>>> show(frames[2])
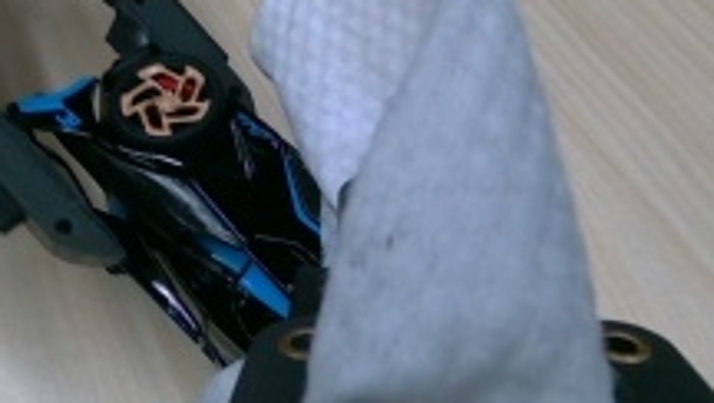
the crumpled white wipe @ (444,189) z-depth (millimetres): 64
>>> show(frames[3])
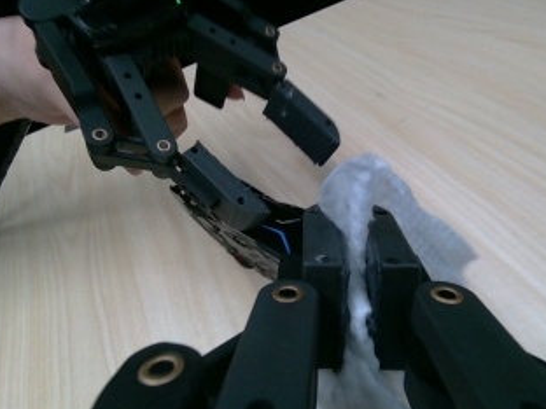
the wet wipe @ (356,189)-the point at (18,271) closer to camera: wet wipe @ (356,189)
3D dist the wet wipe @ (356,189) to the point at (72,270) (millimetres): 249
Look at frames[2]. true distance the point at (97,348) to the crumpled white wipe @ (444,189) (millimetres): 139
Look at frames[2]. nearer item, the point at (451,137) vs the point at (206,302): point at (451,137)
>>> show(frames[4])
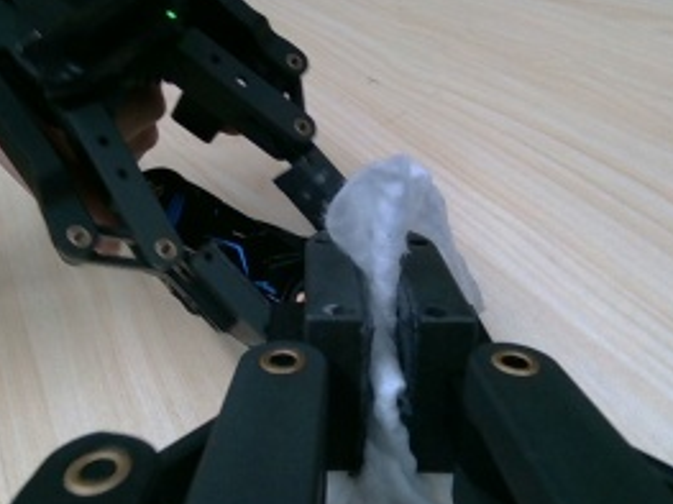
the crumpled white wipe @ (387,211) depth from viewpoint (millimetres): 93
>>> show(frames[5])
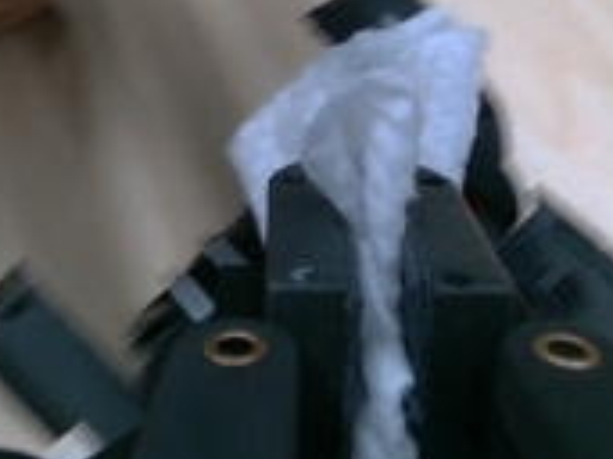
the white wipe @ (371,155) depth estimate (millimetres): 89
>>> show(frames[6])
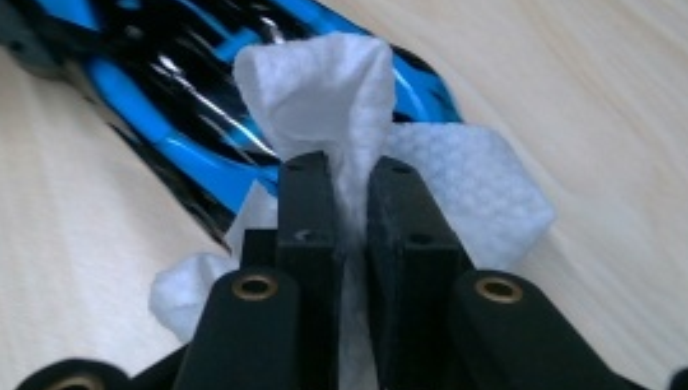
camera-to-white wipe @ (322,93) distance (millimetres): 108
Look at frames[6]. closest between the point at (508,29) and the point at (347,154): point at (347,154)
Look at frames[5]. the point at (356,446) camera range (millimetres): 80
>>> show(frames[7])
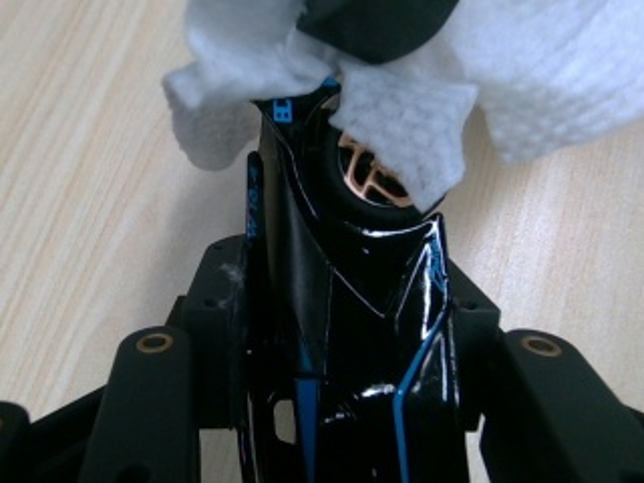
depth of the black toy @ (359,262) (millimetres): 74
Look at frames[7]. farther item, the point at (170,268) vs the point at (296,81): point at (170,268)
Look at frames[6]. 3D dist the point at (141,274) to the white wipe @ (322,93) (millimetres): 71
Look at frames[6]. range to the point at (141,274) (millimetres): 140
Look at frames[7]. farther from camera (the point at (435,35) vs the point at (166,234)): point at (166,234)
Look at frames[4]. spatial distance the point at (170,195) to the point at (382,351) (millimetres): 121
